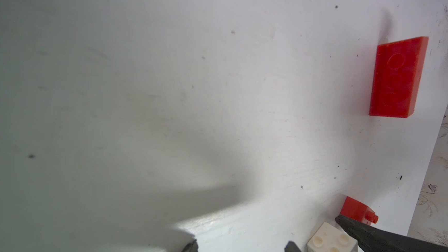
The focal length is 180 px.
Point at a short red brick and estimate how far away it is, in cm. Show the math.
Pixel: (355, 208)
Endpoints: (343, 205), (378, 219)
Size in the image = sqrt((378 - 343)^2 + (219 - 205)^2) = 38 px
Actual size ≈ 4.4 cm
Distance from the camera = focal length * actual size / size in the image = 180 * 4.4 / 38 = 20.8 cm
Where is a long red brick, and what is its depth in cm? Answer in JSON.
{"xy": [397, 76], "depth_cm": 16.7}
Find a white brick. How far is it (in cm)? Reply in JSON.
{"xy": [332, 249], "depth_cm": 16.0}
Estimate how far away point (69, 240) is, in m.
0.066
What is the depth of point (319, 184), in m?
0.160
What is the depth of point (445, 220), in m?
0.534
